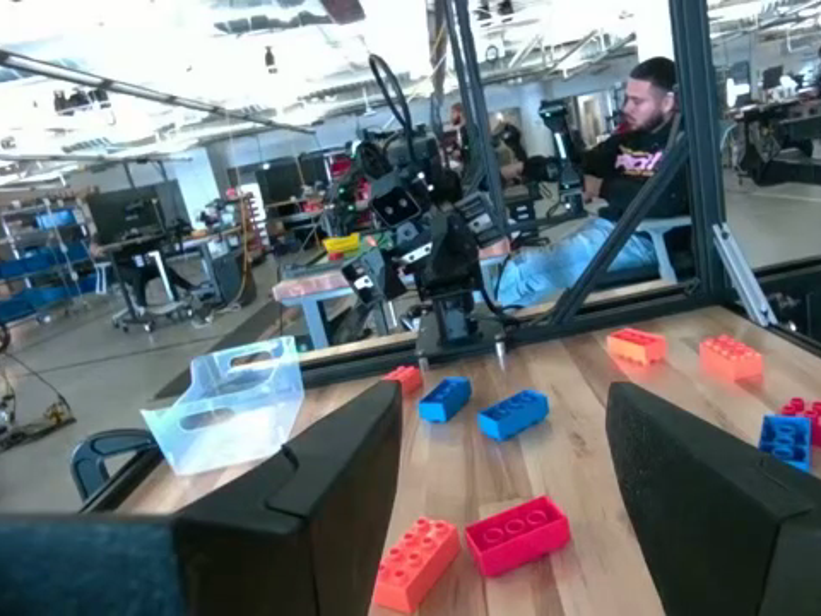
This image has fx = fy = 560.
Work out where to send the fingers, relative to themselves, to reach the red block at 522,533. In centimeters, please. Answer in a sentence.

Using the gripper's own axes, the move from the fingertips to the red block at 522,533 is 2.7 cm right, 20.4 cm down and 19.5 cm forward.

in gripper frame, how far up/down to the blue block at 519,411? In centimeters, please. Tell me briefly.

You'd move 21.5 cm down.

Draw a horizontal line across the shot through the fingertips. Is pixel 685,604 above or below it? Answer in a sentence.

In the shot, pixel 685,604 is below the fingertips.

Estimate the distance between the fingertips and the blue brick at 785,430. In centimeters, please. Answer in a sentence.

Right now, the blue brick at 785,430 is 38.4 cm from the gripper tips.

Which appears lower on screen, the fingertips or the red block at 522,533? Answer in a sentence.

In the picture, the red block at 522,533 appears lower than the fingertips.

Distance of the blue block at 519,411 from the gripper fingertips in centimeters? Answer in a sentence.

The gap between the jaw tips and the blue block at 519,411 is about 43.2 cm.

